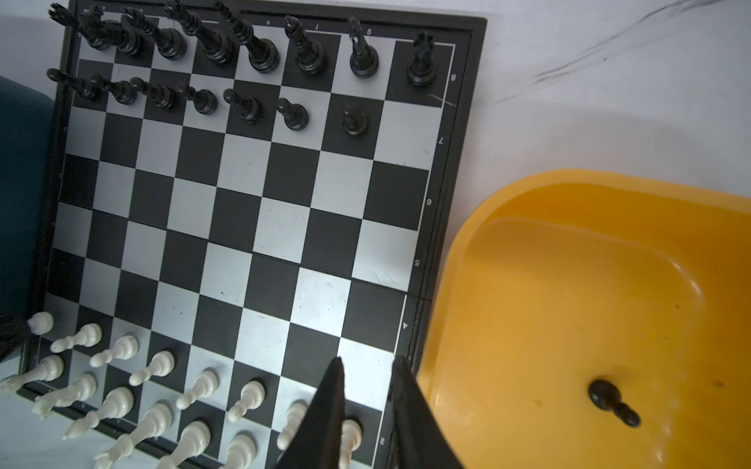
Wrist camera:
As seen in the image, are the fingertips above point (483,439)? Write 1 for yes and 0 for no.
1.

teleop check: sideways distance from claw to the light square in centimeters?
2.9 cm to the right.

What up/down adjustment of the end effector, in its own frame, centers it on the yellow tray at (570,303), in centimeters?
Shift 2.7 cm down.

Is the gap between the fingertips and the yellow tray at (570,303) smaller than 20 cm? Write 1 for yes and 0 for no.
1

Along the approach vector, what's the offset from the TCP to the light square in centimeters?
It's 10.8 cm.

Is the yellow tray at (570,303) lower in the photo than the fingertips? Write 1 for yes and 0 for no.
0.

